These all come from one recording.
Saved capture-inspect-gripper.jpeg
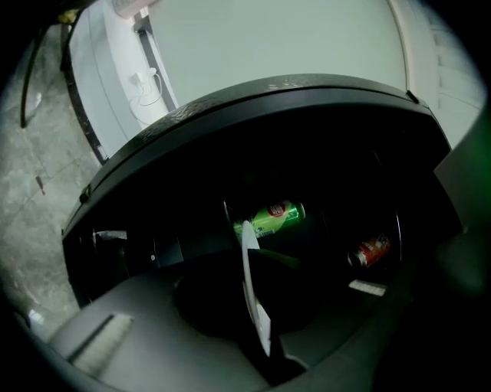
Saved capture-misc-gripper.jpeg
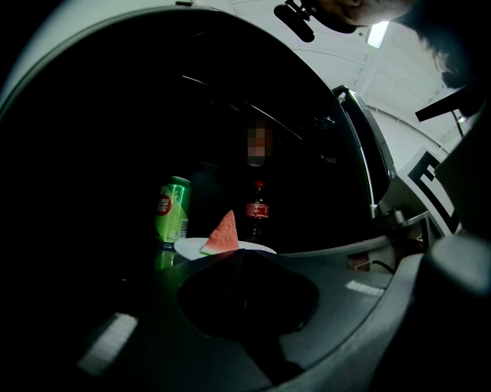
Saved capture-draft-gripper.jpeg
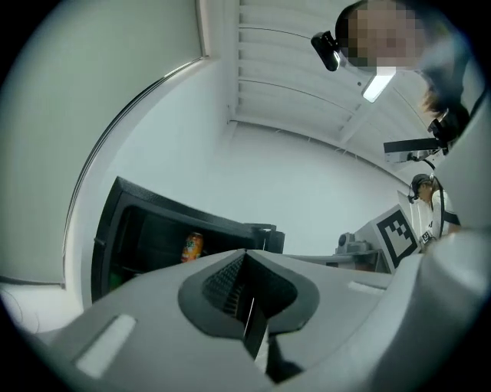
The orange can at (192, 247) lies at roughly 14.0 in from the camera.
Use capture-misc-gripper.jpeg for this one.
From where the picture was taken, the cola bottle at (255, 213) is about 9.5 in away.
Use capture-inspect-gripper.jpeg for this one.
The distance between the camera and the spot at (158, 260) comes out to 12.8 in.
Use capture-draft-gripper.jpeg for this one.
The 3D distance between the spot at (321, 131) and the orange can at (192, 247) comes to 101.9 in.
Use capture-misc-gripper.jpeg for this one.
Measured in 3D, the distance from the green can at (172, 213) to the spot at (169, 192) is 1.4 in.
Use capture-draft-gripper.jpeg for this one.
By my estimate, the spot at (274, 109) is 65.1 in from the camera.
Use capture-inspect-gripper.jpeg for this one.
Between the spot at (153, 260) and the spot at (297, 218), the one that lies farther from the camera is the spot at (153, 260).
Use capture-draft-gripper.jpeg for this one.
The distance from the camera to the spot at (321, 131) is 71.4 in.
